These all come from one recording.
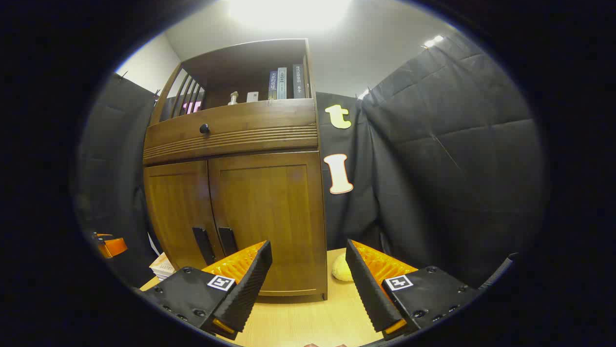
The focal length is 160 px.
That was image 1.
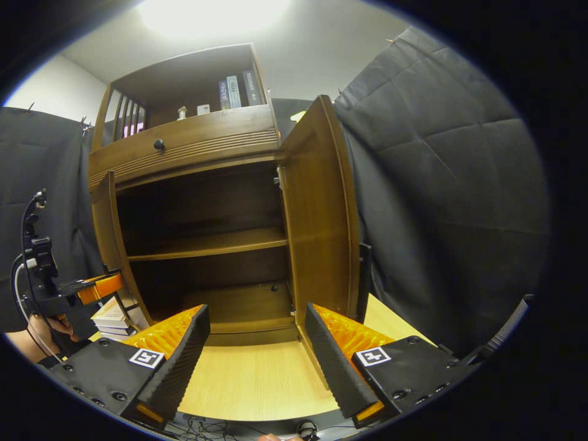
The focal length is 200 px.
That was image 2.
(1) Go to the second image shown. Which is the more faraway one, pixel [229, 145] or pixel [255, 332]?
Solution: pixel [255, 332]
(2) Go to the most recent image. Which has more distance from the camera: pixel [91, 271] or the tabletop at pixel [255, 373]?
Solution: pixel [91, 271]
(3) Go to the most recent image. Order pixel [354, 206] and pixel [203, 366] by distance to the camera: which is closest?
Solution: pixel [354, 206]
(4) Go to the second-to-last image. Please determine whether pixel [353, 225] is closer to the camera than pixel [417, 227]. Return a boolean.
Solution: false
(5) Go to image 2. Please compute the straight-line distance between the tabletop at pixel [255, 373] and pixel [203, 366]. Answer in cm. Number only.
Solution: 17.9
